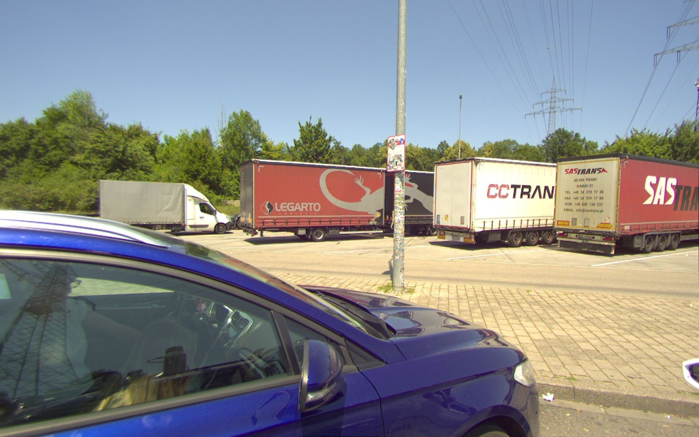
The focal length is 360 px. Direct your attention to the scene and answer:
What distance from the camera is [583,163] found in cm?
1518

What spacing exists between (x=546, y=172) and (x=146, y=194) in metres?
22.4

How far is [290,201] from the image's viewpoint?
18226mm

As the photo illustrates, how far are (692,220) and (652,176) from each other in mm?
5253

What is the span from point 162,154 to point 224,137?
12.7 m

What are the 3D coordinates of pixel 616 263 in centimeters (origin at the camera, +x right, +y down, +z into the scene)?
(910, 141, 1234)

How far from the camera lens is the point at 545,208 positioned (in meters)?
18.6

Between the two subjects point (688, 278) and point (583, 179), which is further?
point (583, 179)

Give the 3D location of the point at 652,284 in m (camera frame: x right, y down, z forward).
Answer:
(6.80, 1.38, 8.13)

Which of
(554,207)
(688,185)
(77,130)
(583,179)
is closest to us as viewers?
(583,179)

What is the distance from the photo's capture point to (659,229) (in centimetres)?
1650

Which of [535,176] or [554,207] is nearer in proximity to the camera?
[554,207]

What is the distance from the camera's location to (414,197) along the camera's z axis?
22285mm

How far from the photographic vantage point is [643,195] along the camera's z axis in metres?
15.5

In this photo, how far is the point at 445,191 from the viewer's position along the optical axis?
17070 millimetres

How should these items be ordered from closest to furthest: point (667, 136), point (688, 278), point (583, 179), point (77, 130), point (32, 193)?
point (688, 278) → point (583, 179) → point (32, 193) → point (667, 136) → point (77, 130)

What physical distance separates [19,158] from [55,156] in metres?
2.96

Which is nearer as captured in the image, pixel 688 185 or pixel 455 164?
pixel 455 164

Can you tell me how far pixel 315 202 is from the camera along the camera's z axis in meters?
19.0

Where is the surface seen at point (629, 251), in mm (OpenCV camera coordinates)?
(11759, 1247, 15198)

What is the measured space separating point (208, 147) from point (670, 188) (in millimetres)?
39185

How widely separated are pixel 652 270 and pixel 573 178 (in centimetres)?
579

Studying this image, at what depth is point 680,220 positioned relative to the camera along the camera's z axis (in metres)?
17.5
